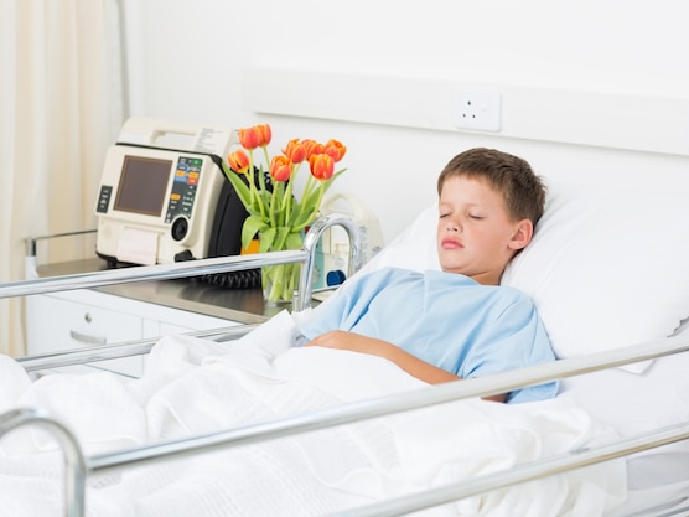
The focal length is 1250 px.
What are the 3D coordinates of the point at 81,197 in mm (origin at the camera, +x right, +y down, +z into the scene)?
(-707, -163, 3365)

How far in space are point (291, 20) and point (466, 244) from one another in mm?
1099

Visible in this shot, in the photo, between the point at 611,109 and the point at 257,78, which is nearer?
the point at 611,109

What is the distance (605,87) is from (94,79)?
1.44 meters

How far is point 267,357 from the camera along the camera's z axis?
206 centimetres

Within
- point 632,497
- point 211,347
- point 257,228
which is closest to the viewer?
point 632,497

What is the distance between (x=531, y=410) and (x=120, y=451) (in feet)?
2.29

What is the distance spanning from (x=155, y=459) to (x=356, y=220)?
1.56m

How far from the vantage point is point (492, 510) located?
159cm

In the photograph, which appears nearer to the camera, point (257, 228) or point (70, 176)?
point (257, 228)

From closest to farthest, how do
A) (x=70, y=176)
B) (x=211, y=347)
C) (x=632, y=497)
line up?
1. (x=632, y=497)
2. (x=211, y=347)
3. (x=70, y=176)

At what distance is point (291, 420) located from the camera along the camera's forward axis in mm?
1332

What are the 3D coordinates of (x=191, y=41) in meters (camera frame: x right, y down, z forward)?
(-0.41, -0.57, 3.32)

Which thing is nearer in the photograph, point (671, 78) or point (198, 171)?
point (671, 78)

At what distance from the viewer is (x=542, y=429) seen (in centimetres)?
167

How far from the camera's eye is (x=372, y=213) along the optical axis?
9.18 feet

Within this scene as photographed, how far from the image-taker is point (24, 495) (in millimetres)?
1484

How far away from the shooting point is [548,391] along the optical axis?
195cm

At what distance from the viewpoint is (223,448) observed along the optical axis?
1286 mm

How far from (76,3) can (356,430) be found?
6.43ft

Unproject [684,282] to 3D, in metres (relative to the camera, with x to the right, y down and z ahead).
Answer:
(0.54, 0.04, 1.98)

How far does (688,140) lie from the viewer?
2367 mm

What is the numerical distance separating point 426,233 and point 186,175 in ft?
2.60
